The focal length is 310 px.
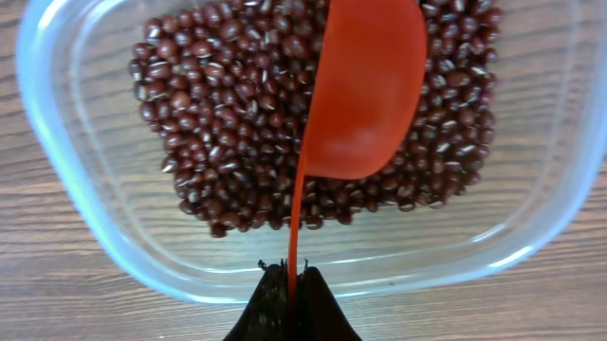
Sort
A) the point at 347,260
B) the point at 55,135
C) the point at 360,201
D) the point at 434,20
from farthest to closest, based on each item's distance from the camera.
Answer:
the point at 347,260
the point at 55,135
the point at 360,201
the point at 434,20

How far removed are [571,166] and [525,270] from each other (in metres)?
0.078

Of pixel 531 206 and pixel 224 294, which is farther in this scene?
pixel 224 294

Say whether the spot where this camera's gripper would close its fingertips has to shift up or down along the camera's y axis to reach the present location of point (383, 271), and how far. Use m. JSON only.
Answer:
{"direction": "down", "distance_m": 0.034}

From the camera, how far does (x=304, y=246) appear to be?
0.198 m

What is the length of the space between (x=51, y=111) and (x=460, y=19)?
0.196m

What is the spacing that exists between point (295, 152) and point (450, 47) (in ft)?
0.237

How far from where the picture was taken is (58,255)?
0.665ft

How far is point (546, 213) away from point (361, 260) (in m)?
0.115

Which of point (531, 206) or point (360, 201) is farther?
point (531, 206)

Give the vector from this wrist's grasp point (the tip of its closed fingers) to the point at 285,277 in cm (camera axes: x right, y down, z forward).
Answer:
(-0.4, -0.6, -1.3)

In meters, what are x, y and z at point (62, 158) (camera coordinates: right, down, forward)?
(-0.134, -0.006, 0.171)

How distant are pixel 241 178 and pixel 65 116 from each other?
106mm

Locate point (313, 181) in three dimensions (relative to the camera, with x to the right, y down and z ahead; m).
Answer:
(0.005, 0.005, 0.134)

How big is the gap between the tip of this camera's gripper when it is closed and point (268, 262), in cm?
11.4

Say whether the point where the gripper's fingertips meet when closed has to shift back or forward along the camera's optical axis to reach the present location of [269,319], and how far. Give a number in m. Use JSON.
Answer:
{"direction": "back", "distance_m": 0.034}

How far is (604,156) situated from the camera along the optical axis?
6.61 inches

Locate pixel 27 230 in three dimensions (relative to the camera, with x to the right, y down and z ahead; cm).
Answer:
(-17.4, 3.9, 19.4)

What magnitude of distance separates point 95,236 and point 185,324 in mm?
94

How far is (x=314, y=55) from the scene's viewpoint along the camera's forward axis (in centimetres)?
11.8

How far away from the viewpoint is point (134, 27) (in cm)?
14.1

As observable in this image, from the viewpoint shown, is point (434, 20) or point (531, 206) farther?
point (531, 206)

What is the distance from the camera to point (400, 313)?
224mm

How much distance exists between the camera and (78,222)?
19.0cm

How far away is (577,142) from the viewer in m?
0.164

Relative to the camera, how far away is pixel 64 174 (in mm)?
176

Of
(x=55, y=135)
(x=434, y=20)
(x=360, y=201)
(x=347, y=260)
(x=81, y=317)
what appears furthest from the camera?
(x=81, y=317)
